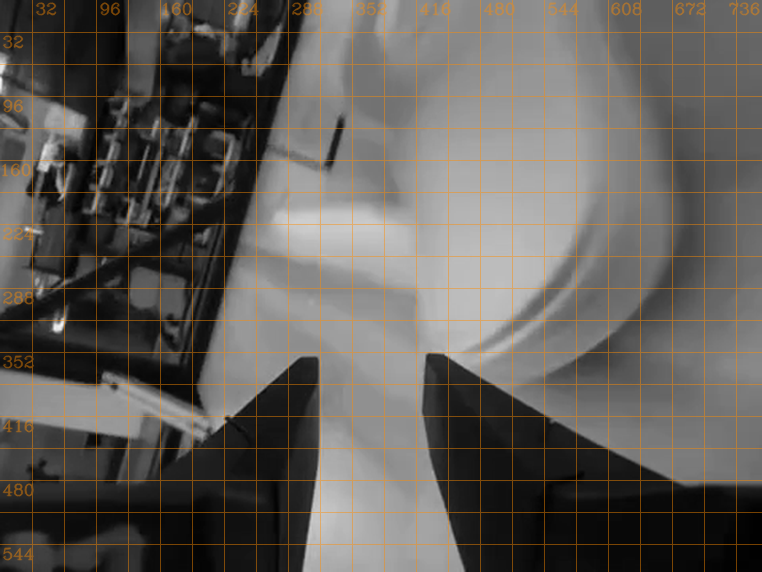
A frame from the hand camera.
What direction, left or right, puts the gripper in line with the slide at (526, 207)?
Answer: right
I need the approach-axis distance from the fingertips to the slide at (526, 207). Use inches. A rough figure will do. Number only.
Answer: 1
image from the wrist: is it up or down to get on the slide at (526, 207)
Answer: up
